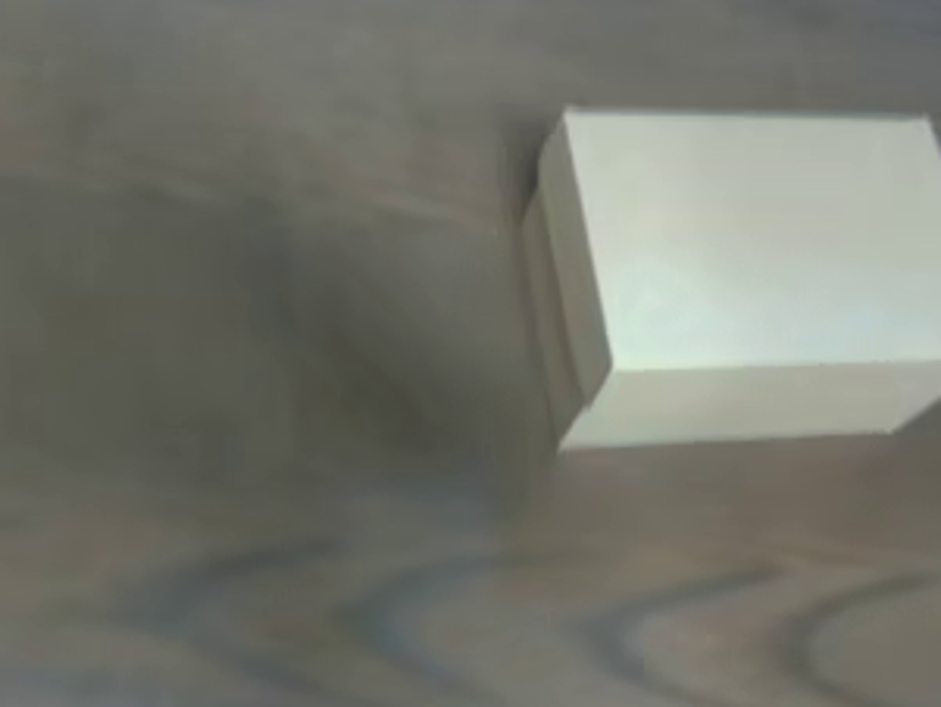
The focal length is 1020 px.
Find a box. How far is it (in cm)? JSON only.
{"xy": [761, 289], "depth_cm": 45.1}
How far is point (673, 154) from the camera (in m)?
0.47
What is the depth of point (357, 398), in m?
0.51
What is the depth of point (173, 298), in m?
0.52
